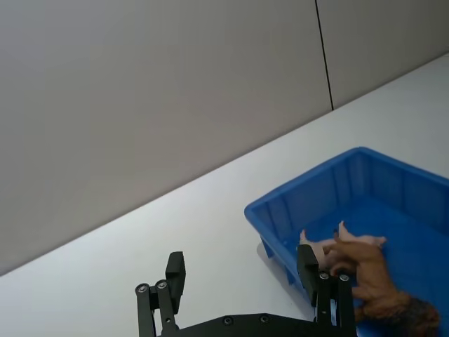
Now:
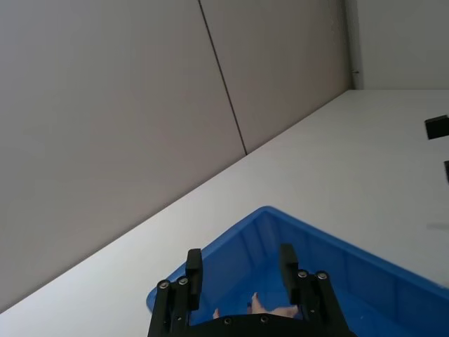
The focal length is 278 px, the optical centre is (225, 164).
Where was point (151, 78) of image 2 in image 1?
[249, 24]
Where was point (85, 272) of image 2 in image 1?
[181, 195]
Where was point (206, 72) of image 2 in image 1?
[303, 19]
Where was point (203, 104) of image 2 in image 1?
[296, 53]
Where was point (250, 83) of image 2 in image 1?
[346, 32]
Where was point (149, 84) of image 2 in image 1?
[248, 29]
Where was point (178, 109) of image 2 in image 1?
[271, 57]
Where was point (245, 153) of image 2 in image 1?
[332, 108]
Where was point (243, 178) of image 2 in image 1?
[328, 130]
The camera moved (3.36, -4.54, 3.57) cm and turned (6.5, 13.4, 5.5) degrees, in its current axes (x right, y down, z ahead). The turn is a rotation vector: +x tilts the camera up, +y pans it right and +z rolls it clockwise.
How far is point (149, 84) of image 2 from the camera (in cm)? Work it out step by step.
In image 1: (248, 29)
Lens distortion: small
With the camera's turn undone = (248, 29) rotated by (-6.5, -13.4, -5.5) degrees = (172, 66)
Shift in x = 172 - 149 = 23 px
Pixels from centre = 172 - 225 = -53 px
Depth = (focal length * move right - pixels from centre * move ahead) / shift = (278 * 3.36 - (-53) * 3.57) / 23 = (934.08 - (-189.21)) / 23 = 1123.29 / 23 = 48.8 cm
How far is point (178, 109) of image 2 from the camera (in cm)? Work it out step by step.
In image 1: (271, 57)
Lens distortion: small
With the camera's turn undone = (271, 57) rotated by (-6.5, -13.4, -5.5) degrees = (197, 92)
Shift in x = 197 - 178 = 19 px
Pixels from centre = 197 - 225 = -28 px
Depth = (focal length * move right - pixels from centre * move ahead) / shift = (278 * 3.36 - (-28) * 3.57) / 19 = (934.08 - (-99.96)) / 19 = 1034.04 / 19 = 54.4 cm
